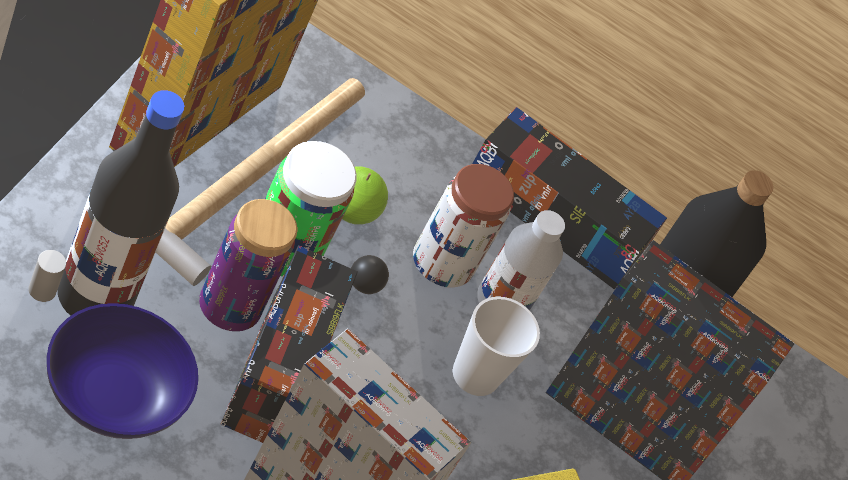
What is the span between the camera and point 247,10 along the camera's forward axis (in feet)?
7.386

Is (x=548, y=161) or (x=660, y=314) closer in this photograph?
(x=660, y=314)

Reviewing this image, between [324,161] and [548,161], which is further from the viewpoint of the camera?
[548,161]

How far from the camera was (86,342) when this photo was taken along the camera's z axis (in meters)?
2.241

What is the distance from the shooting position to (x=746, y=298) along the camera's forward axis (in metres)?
3.050

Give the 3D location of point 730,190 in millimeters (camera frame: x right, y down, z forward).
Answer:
(291, -47, 2247)

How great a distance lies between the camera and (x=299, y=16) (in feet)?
7.868

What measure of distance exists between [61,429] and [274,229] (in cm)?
27.1

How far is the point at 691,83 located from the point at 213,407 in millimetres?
874

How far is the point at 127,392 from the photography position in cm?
223.5

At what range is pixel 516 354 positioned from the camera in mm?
2298

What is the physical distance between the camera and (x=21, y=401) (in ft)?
7.209

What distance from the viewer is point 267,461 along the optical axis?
2.166m

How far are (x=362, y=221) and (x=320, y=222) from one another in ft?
0.415

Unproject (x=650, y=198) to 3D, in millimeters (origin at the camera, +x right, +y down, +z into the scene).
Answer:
(289, -53, 3019)

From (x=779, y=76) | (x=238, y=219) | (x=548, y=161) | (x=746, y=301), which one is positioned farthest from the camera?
(x=746, y=301)

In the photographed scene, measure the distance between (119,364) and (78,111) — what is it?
3.393ft
